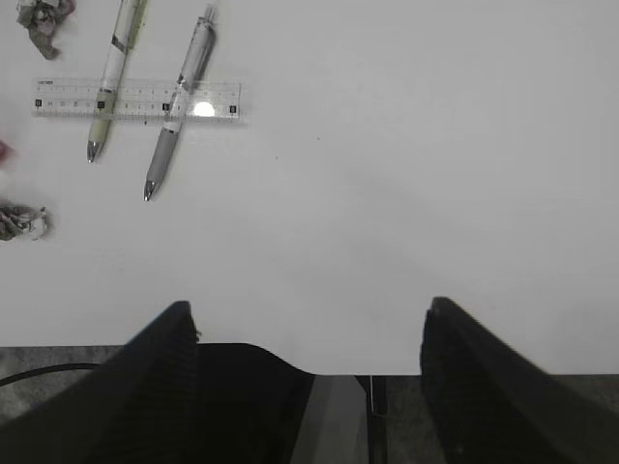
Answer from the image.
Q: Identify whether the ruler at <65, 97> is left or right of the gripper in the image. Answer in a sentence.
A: Aligning the TCP with the ruler at <65, 97> requires a shift to the left.
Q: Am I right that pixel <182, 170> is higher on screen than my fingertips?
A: Yes.
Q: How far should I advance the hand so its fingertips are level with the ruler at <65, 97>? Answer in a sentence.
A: Projected onto the approach axis, the distance from the fingertips to the ruler at <65, 97> comes to 26.6 cm.
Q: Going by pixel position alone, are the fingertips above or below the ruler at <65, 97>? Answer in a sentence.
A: The fingertips appear below the ruler at <65, 97> in the photo.
